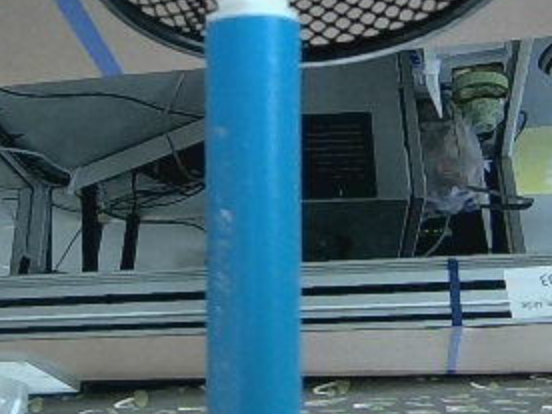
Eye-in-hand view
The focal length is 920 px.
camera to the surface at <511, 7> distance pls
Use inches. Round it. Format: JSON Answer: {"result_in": 15}
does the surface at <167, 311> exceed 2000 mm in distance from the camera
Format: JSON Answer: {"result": false}
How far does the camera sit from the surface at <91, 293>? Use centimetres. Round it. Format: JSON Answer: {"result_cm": 102}
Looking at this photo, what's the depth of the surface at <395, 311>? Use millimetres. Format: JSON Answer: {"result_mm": 984}
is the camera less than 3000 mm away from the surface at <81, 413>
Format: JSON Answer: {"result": true}
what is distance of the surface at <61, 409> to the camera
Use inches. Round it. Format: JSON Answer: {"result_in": 52}
